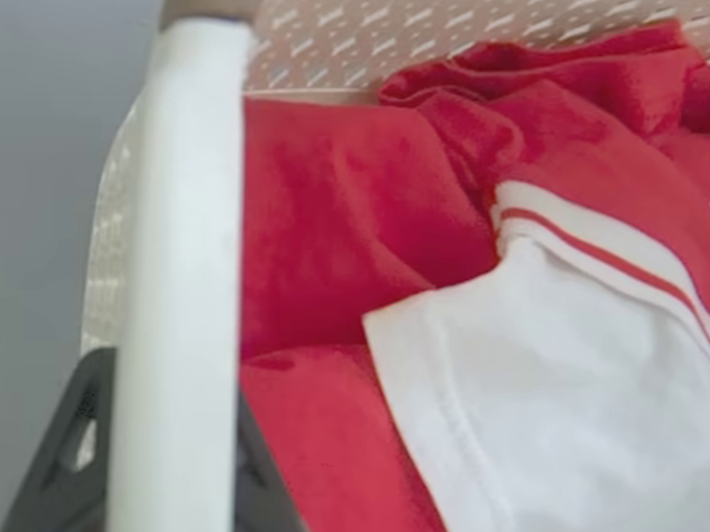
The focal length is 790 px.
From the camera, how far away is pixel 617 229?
0.601 feet

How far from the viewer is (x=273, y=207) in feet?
0.56

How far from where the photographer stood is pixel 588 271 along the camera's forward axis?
0.17 m

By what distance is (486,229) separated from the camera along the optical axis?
17.9cm

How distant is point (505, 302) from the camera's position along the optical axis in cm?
16.9

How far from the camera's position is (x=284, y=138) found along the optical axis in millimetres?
172

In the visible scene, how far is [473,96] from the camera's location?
20.2 cm

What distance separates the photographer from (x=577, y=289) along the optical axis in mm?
175
